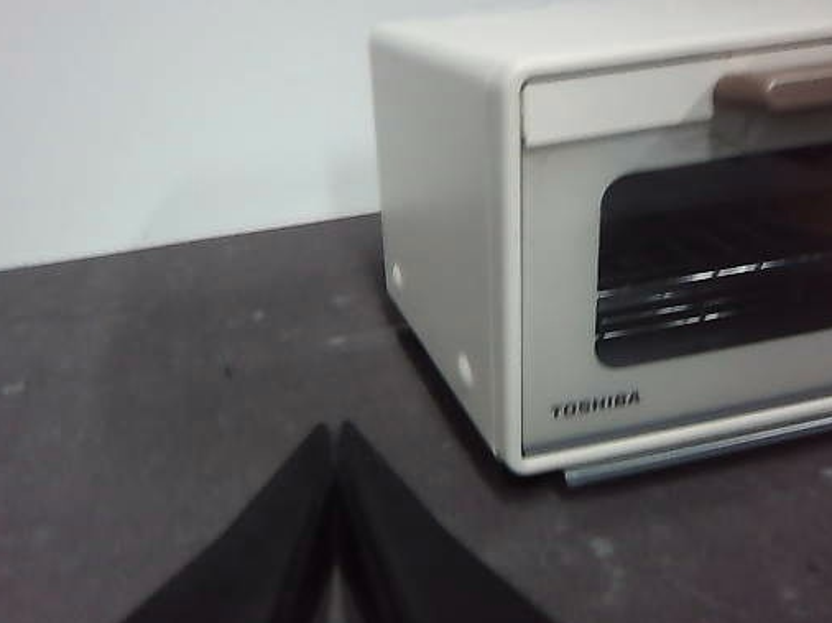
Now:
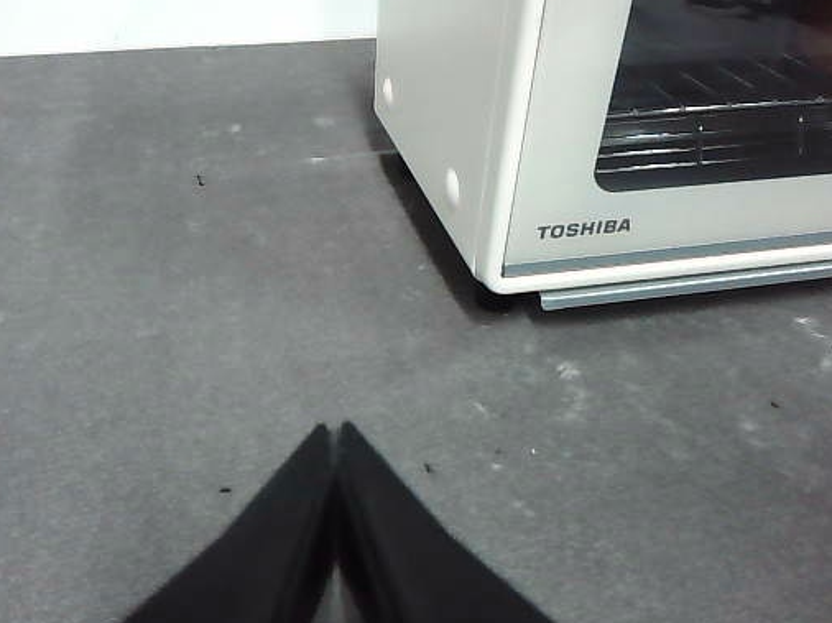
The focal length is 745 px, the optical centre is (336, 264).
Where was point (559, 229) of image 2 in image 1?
[571, 407]
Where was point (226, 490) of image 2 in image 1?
out of view
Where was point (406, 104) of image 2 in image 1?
[415, 290]
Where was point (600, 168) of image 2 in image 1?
[600, 348]
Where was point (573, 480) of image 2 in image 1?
out of view
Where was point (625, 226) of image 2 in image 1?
[634, 398]
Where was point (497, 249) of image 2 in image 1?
[514, 434]
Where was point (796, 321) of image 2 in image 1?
[823, 473]
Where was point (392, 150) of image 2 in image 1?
[407, 326]
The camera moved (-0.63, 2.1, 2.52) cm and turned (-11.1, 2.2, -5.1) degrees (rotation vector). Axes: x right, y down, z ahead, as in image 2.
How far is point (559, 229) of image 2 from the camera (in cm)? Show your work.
Match in image 1: (571, 407)
Lens distortion: small
With the camera's turn undone = (571, 407) rotated by (11.1, -2.2, 5.1) degrees = (529, 279)
Parallax in y = 279 - 229 = 50 px
Pixels from centre = 279 - 264 = 15 px
Depth = (focal length · move down - pixels from centre · move ahead) / parallax = (745 · 2.1 - 15 · 2.52) / 50 = (1564.5 - 37.8) / 50 = 1526.7 / 50 = 30.5 cm
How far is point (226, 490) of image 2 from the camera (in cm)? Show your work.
Match in image 1: out of view, so can't triangulate
Depth by eye ≈ 26.9 cm
